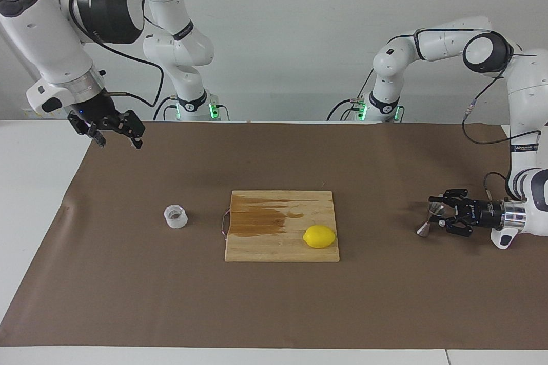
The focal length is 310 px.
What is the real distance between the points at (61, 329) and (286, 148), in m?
0.84
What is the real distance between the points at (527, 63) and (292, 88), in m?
1.25
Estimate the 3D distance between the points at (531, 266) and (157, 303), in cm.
106.6
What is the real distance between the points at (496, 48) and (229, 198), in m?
0.87
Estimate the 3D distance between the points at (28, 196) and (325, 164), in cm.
99.5
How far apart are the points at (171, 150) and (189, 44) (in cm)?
37.7
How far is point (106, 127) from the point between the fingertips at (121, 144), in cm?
8.4
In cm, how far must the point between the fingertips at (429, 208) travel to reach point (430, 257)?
14.5
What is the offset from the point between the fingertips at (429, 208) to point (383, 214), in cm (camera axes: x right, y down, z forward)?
-9.9, 2.6, 10.6
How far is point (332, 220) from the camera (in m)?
0.98
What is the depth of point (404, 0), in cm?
148.4
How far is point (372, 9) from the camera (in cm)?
151.2
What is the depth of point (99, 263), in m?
0.90
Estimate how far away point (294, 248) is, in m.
0.92
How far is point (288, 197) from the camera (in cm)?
102.3
